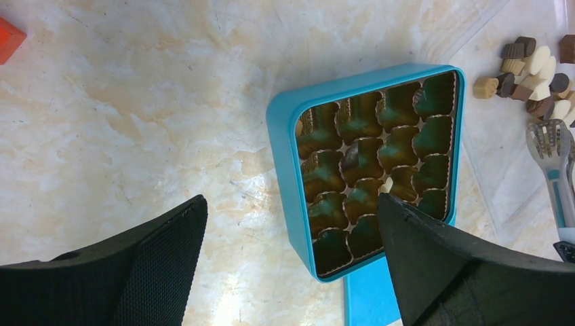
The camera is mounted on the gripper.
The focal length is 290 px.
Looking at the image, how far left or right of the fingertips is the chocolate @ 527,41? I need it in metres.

right: 0.286 metres

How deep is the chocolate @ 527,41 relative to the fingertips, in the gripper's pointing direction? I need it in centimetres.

26.0 centimetres

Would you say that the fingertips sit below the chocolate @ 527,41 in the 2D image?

yes

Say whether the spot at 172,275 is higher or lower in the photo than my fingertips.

lower

